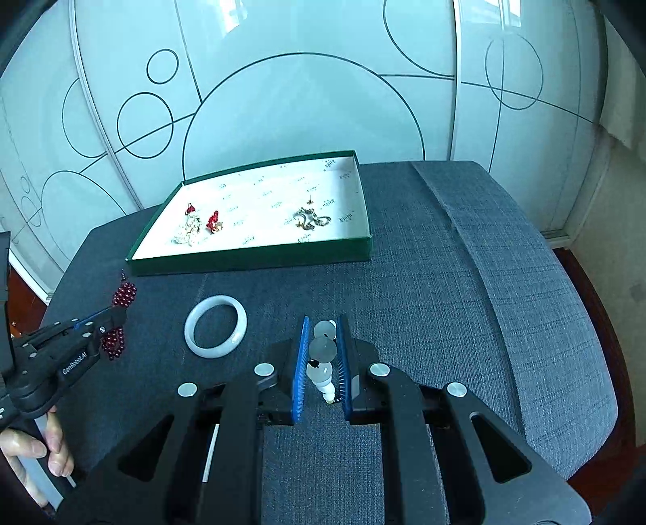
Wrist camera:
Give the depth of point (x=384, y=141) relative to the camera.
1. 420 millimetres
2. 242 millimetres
1
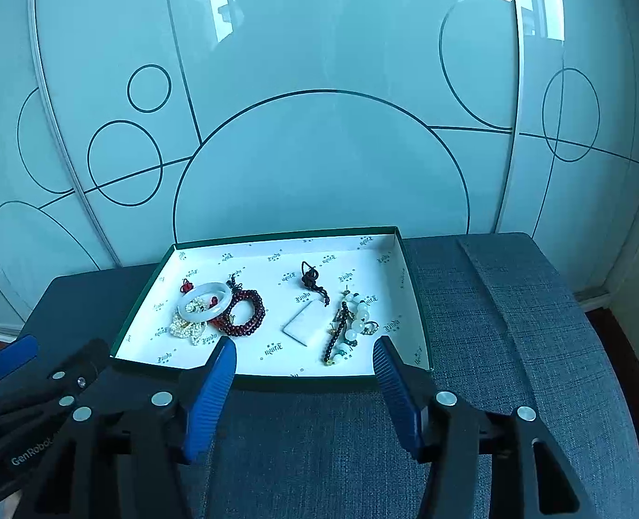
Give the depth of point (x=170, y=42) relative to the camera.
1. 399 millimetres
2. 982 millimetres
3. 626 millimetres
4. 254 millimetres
4
